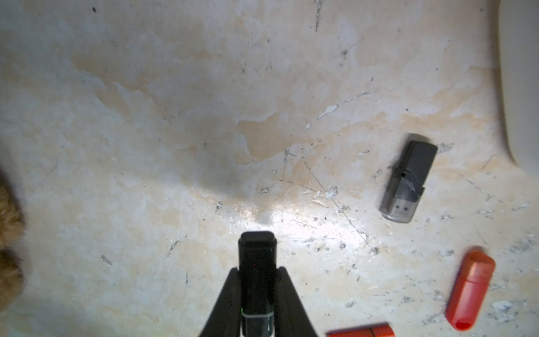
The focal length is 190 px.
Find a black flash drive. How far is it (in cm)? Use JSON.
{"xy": [403, 194], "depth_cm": 13.0}
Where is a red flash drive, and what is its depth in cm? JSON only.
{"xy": [478, 266], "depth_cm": 13.9}
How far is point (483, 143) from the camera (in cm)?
12.7
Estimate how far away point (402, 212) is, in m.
0.133
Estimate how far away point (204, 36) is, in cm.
12.3
